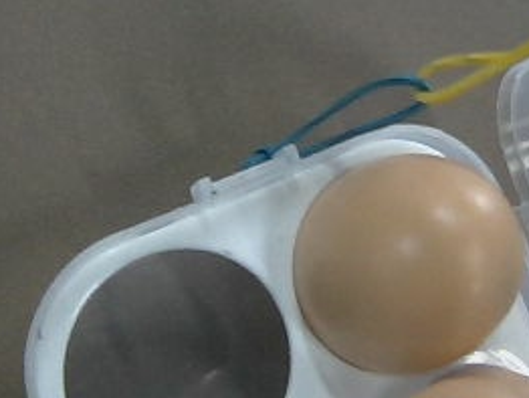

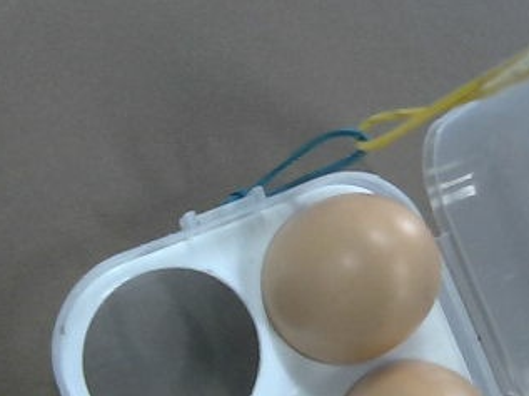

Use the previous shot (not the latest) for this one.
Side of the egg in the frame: right.
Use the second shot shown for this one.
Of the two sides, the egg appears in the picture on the right.
